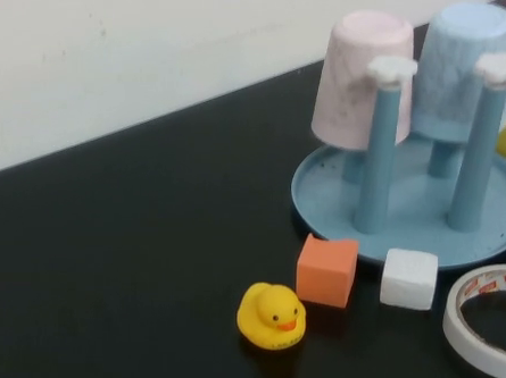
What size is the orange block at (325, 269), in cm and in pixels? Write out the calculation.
Physical size ≈ 4.6 cm
Opposite edges: (320, 303), (330, 241)
Apparent size = √((330 − 320)² + (303 − 241)²) = 63 px
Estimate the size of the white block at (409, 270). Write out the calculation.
Physical size ≈ 4.1 cm
Opposite edges: (404, 306), (413, 251)
Apparent size = √((413 − 404)² + (306 − 251)²) = 56 px
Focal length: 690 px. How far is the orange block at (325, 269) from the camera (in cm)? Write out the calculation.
Distance = focal length × physical size ÷ apparent size = 690 × 4.6 ÷ 63 = 50.4 cm
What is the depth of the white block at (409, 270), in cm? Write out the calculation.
Distance = focal length × physical size ÷ apparent size = 690 × 4.1 ÷ 56 = 50.5 cm
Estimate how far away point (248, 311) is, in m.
0.476
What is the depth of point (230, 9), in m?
0.739
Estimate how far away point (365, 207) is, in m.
0.555
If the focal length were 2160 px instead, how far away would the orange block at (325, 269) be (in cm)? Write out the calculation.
Distance = focal length × physical size ÷ apparent size = 2160 × 4.6 ÷ 63 = 157.7 cm
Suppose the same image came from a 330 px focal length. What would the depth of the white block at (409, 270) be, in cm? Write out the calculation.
Distance = focal length × physical size ÷ apparent size = 330 × 4.1 ÷ 56 = 24.2 cm
